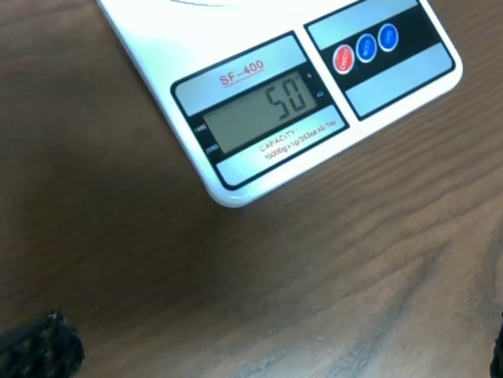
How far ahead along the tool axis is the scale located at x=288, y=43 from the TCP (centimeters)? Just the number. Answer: 15
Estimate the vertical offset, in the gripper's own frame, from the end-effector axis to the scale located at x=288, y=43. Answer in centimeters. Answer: 4 up
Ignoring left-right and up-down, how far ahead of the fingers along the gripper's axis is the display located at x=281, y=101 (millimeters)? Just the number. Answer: 131
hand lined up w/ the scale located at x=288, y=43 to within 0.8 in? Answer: no
